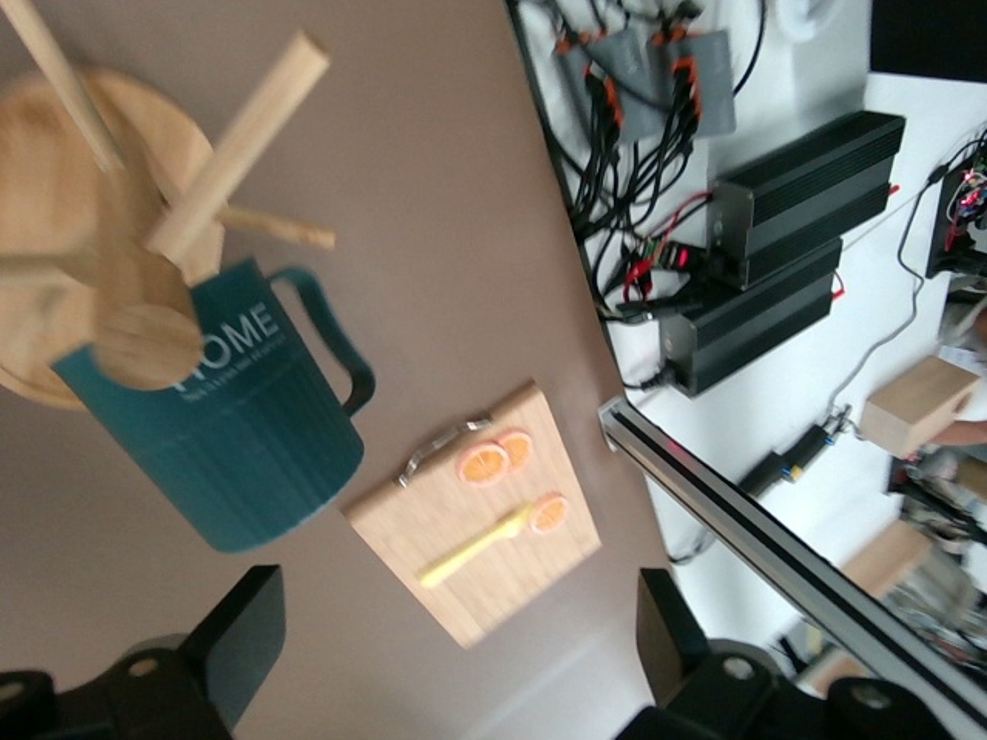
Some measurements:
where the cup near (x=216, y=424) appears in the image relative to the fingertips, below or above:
above
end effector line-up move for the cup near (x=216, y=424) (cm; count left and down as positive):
(9, -4)
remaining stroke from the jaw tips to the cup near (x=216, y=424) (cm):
5
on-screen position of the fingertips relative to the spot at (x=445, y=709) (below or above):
above
